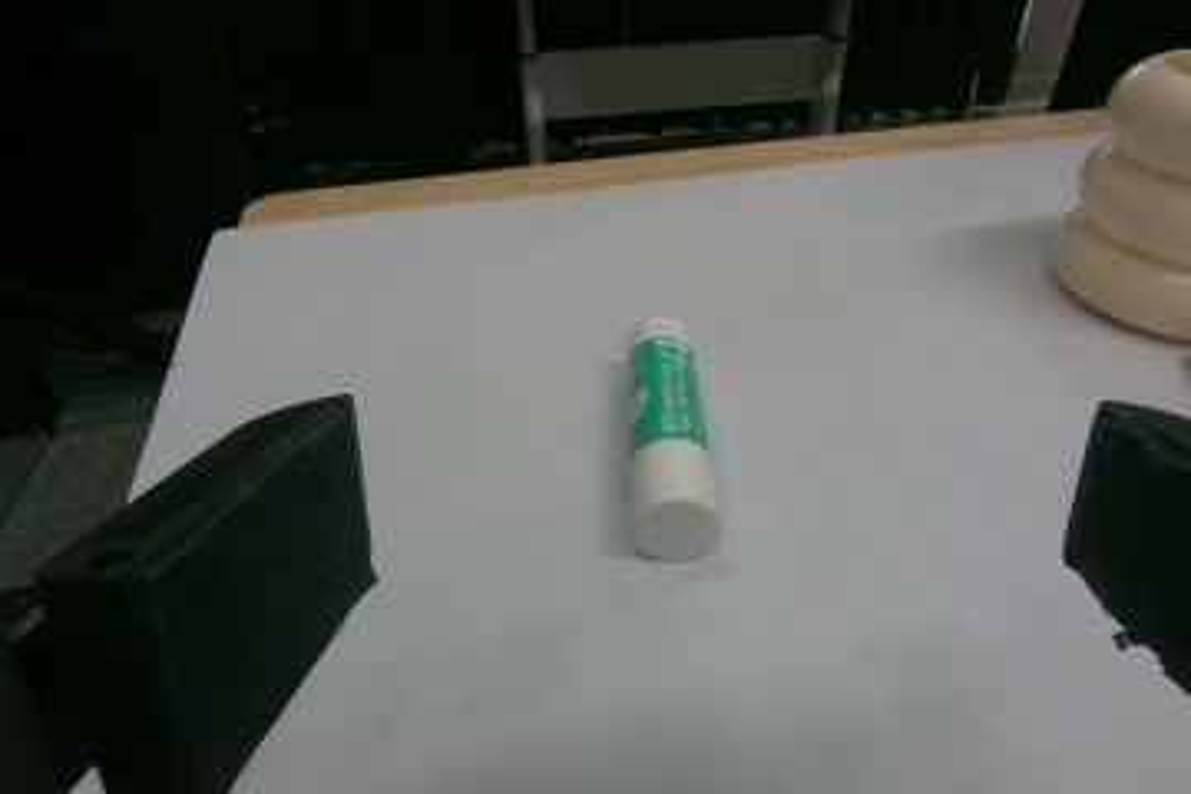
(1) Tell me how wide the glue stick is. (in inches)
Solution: 0.9 in
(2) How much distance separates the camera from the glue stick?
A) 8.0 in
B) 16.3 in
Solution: A) 8.0 in
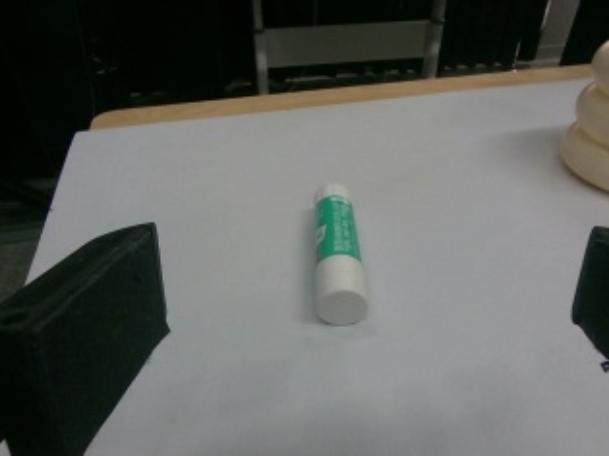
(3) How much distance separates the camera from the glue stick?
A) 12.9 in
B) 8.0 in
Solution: B) 8.0 in
